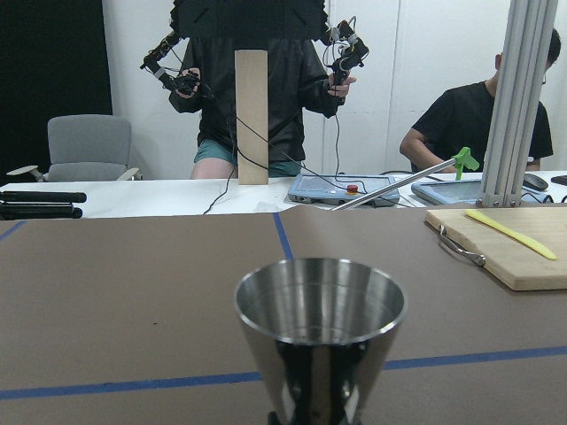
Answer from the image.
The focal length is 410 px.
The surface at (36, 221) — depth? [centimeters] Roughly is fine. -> 66 cm.
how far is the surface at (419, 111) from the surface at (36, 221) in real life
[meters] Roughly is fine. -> 2.43 m.
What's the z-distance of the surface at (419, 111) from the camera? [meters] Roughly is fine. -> 2.62 m.
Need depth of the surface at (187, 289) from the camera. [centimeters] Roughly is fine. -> 45 cm.
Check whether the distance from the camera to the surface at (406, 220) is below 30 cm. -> No.
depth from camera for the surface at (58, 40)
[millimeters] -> 2099 mm.
